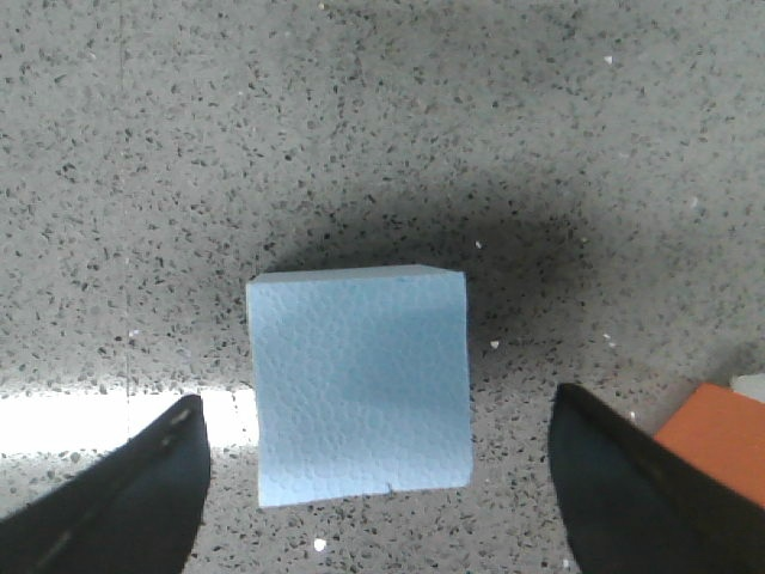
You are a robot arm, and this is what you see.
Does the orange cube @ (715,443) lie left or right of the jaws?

Right.

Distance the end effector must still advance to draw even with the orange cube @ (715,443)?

Looks like 0.08 metres.

